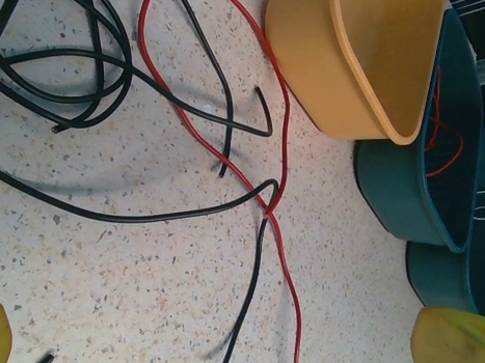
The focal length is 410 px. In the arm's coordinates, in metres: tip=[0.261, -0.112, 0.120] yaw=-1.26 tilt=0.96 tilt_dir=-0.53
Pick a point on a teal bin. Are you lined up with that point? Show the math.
Teal bin: pixel (424, 210)
Spot straight below the gripper: (21, 278)
Error right in the image ≈ 0.318 m
Error up in the image ≈ 0.035 m
Image right, in the arm's axes = (cos(yaw), sin(yaw)) = (cos(-1.26), sin(-1.26)) = (0.306, -0.952)
Image up, in the arm's axes = (-sin(yaw), cos(yaw)) = (0.952, 0.306)
Move = error right * image right + error up * image up = 0.318 * (0.306, -0.952) + 0.035 * (0.952, 0.306) = (0.131, -0.292) m
Target = tip + move = (0.261, -0.112) + (0.131, -0.292) = (0.392, -0.404) m
Distance to move = sqrt(0.131^2 + (-0.292)^2) = 0.320 m
Lined up (within 0.02 m)? 0.320 >= 0.02, so no
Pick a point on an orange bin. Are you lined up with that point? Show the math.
Orange bin: pixel (354, 10)
Spot straight below the gripper: (21, 278)
Error right in the image ≈ 0.305 m
Error up in the image ≈ 0.234 m
Image right, in the arm's axes = (cos(yaw), sin(yaw)) = (cos(-1.26), sin(-1.26)) = (0.306, -0.952)
Image up, in the arm's axes = (-sin(yaw), cos(yaw)) = (0.952, 0.306)
Move = error right * image right + error up * image up = 0.305 * (0.306, -0.952) + 0.234 * (0.952, 0.306) = (0.316, -0.219) m
Target = tip + move = (0.261, -0.112) + (0.316, -0.219) = (0.577, -0.331) m
Distance to move = sqrt(0.316^2 + (-0.219)^2) = 0.384 m
Lined up (within 0.02 m)? 0.384 >= 0.02, so no
